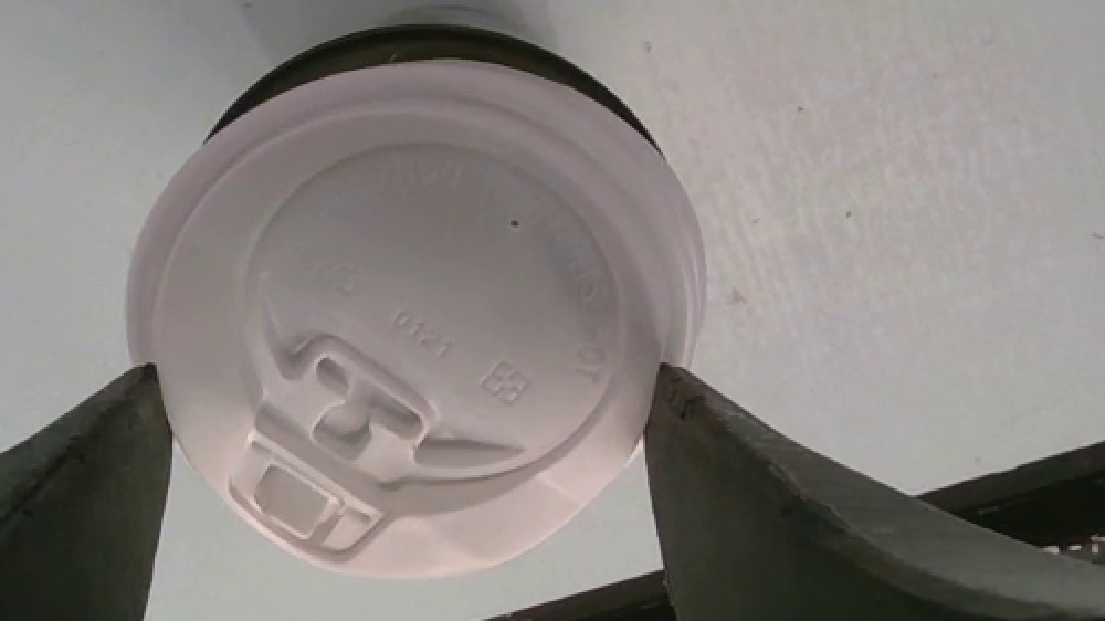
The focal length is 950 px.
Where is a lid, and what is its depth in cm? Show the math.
Position in the image: (418, 266)
Endpoints: (223, 497), (609, 111)
Apparent span = √((609 − 223)² + (497 − 111)²) = 546 px
Physical span ≈ 8.5 cm
Distance = focal length × physical span / apparent span = 950 × 8.5 / 546 = 14.8 cm
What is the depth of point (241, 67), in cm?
24.4
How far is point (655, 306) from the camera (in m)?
0.14
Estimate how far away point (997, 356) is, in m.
0.27
